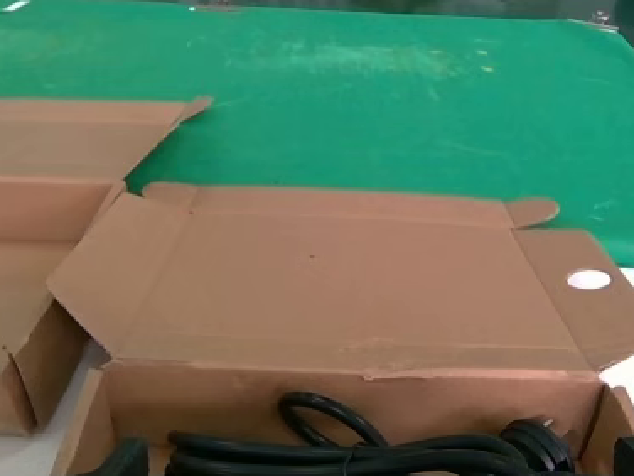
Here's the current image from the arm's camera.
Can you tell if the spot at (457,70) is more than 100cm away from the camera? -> no
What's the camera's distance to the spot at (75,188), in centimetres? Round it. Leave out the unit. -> 47
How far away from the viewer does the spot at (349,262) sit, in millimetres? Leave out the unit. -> 412
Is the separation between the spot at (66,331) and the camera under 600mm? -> yes
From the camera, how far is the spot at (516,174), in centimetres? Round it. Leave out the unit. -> 54
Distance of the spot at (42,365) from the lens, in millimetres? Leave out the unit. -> 345
